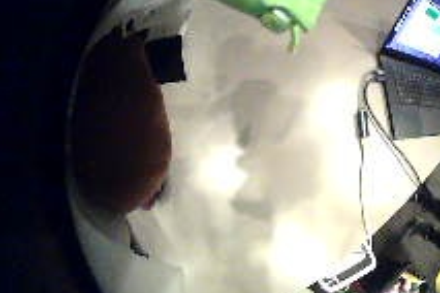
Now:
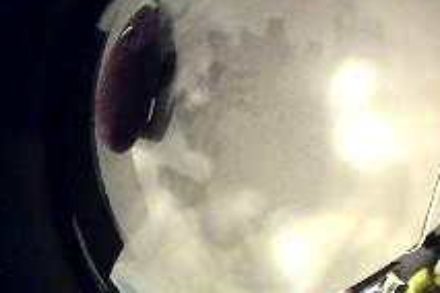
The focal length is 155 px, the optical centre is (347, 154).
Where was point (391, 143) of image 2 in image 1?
[294, 170]
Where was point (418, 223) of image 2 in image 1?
[355, 224]
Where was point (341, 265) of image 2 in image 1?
[292, 264]
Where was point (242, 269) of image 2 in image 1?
[226, 271]
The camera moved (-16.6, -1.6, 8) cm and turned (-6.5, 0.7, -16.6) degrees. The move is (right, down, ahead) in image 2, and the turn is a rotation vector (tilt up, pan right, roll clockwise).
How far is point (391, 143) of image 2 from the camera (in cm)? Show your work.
Match in image 1: (294, 170)
Lens distortion: small
Corrected for the turn = (294, 170) rotated by (6.5, -0.7, 16.6) degrees = (292, 137)
Disparity in x = 292 − 391 = -99 px
Pixels from centre = 292 − 347 = -55 px
Depth = (focal length × move right − pixels from centre × move ahead) / disparity = (155 × (-16.6) − (-55) × 8) / (-99) = (-2573 − (-440)) / (-99) = -2133 / (-99) = 21.5 cm
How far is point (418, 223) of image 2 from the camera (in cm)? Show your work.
Match in image 1: (355, 224)
Lens distortion: too large to triangulate
Depth ≈ 27.0 cm
